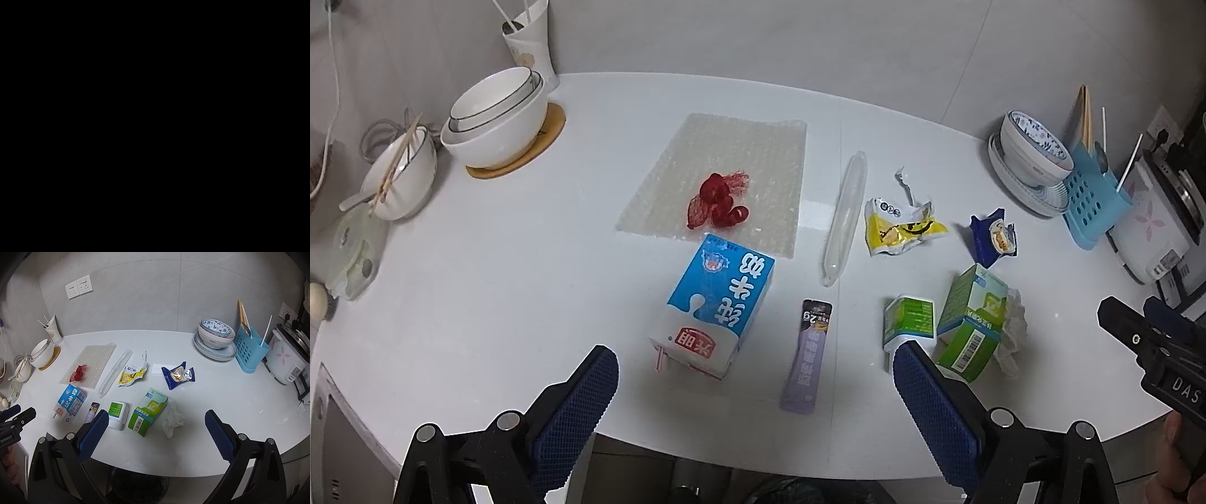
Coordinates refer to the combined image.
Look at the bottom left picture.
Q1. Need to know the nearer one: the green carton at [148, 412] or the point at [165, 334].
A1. The green carton at [148, 412].

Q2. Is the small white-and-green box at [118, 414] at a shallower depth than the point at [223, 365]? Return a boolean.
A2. True

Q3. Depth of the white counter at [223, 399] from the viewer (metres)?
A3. 0.316 m.

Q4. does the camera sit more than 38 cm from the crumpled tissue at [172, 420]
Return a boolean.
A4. False

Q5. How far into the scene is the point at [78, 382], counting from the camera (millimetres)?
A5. 361 mm.

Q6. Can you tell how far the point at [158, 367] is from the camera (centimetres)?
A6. 39.3 cm.

